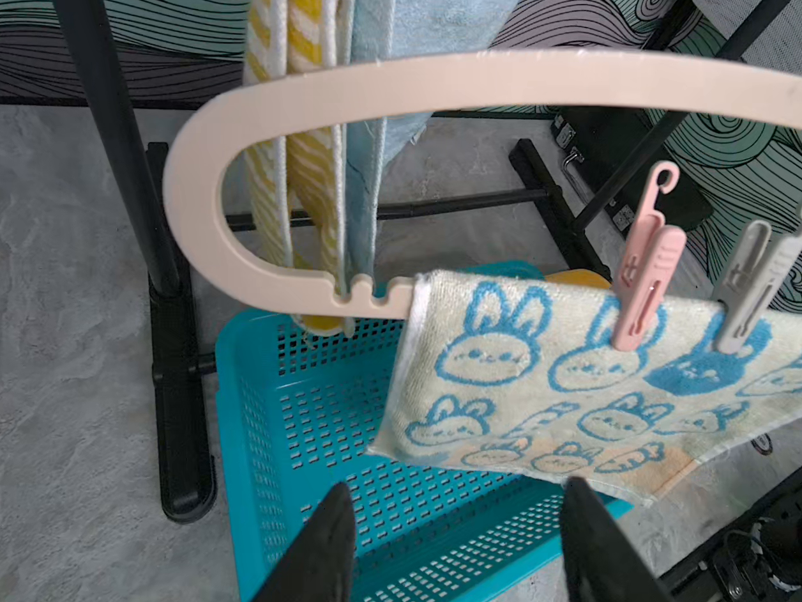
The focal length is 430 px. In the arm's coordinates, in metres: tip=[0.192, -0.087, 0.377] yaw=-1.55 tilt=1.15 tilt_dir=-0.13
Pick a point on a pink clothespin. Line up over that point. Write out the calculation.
Pink clothespin: pixel (655, 239)
Where the gripper would land: (319, 573)
Offset right in the picture ≈ 0.089 m
Offset up in the picture ≈ 0.095 m
Picture right, in the arm's axes = (cos(yaw), sin(yaw)) = (cos(-1.55), sin(-1.55)) = (0.021, -1.000)
Picture up, in the arm's axes = (-sin(yaw), cos(yaw)) = (1.000, 0.021)
Move = offset right × picture right + offset up × picture up = 0.089 × (0.021, -1.000) + 0.095 × (1.000, 0.021) = (0.097, -0.087) m
Goal = tip + move = (0.192, -0.087) + (0.097, -0.087) = (0.289, -0.174) m
Length of the move = √(0.097² + (-0.087)²) = 0.130 m
Already lined up (within 0.02 m)? 0.130 ≥ 0.02, so no
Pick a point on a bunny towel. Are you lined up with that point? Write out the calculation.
Bunny towel: pixel (514, 391)
Where the gripper would land: (319, 573)
Offset right in the picture ≈ 0.065 m
Offset up in the picture ≈ 0.064 m
Picture right, in the arm's axes = (cos(yaw), sin(yaw)) = (cos(-1.55), sin(-1.55)) = (0.021, -1.000)
Picture up, in the arm's axes = (-sin(yaw), cos(yaw)) = (1.000, 0.021)
Move = offset right × picture right + offset up × picture up = 0.065 × (0.021, -1.000) + 0.064 × (1.000, 0.021) = (0.065, -0.064) m
Goal = tip + move = (0.192, -0.087) + (0.065, -0.064) = (0.257, -0.151) m
Length of the move = √(0.065² + (-0.064)²) = 0.091 m
Lined up (within 0.02 m)? 0.091 ≥ 0.02, so no
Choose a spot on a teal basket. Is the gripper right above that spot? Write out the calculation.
Teal basket: pixel (455, 532)
Where the gripper would land: (319, 573)
Offset right in the picture ≈ 0.123 m
Offset up in the picture ≈ 0.032 m
Picture right, in the arm's axes = (cos(yaw), sin(yaw)) = (cos(-1.55), sin(-1.55)) = (0.021, -1.000)
Picture up, in the arm's axes = (-sin(yaw), cos(yaw)) = (1.000, 0.021)
Move = offset right × picture right + offset up × picture up = 0.123 × (0.021, -1.000) + 0.032 × (1.000, 0.021) = (0.035, -0.122) m
Goal = tip + move = (0.192, -0.087) + (0.035, -0.122) = (0.227, -0.209) m
Length of the move = √(0.035² + (-0.122)²) = 0.127 m
Lined up (within 0.02 m)? 0.127 ≥ 0.02, so no
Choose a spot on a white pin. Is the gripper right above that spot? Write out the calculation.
White pin: pixel (757, 266)
Where the gripper would land: (319, 573)
Offset right in the picture ≈ 0.147 m
Offset up in the picture ≈ 0.096 m
Picture right, in the arm's axes = (cos(yaw), sin(yaw)) = (cos(-1.55), sin(-1.55)) = (0.021, -1.000)
Picture up, in the arm's axes = (-sin(yaw), cos(yaw)) = (1.000, 0.021)
Move = offset right × picture right + offset up × picture up = 0.147 × (0.021, -1.000) + 0.096 × (1.000, 0.021) = (0.099, -0.145) m
Goal = tip + move = (0.192, -0.087) + (0.099, -0.145) = (0.291, -0.232) m
Length of the move = √(0.099² + (-0.145)²) = 0.176 m
Lined up (within 0.02 m)? 0.176 ≥ 0.02, so no
